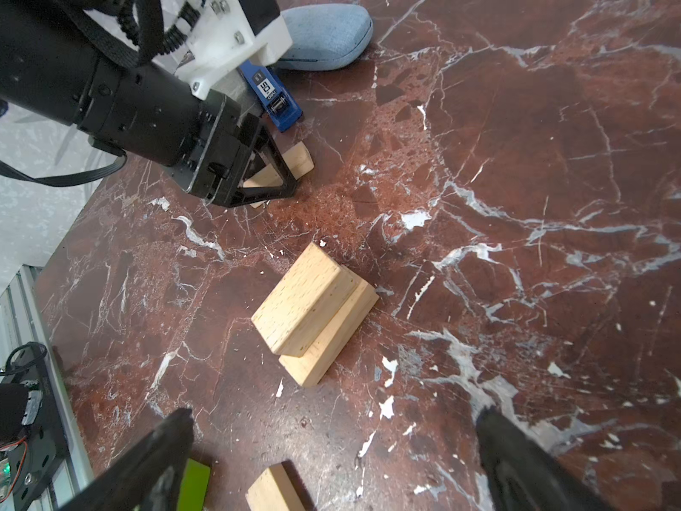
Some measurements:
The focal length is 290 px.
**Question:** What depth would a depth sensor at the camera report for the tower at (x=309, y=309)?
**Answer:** About 16.4 centimetres

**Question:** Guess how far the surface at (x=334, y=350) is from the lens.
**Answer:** About 19.6 centimetres

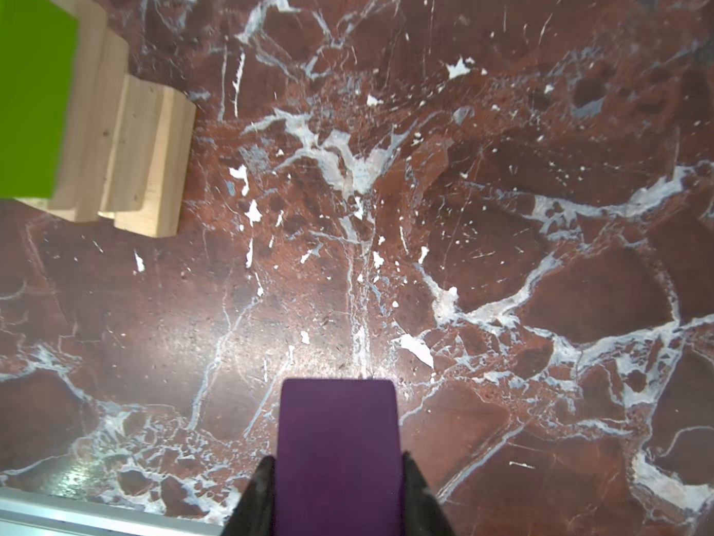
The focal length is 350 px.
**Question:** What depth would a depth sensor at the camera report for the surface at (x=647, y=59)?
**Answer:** About 20.5 centimetres

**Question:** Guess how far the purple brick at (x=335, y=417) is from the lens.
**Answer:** About 8.6 centimetres

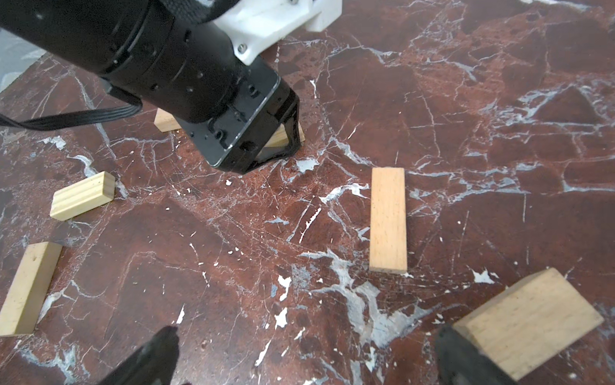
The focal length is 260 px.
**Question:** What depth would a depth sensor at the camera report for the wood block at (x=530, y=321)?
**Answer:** About 14.2 centimetres

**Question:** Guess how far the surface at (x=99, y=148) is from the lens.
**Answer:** About 31.1 centimetres

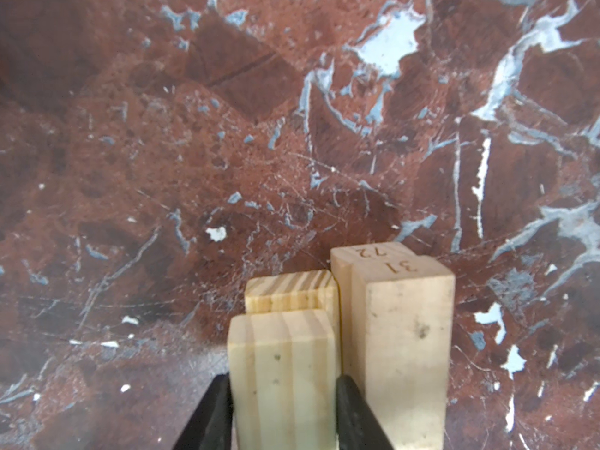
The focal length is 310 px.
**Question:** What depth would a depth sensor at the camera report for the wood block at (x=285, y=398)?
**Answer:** About 8.4 centimetres

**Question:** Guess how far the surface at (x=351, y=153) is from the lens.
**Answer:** About 10.2 centimetres

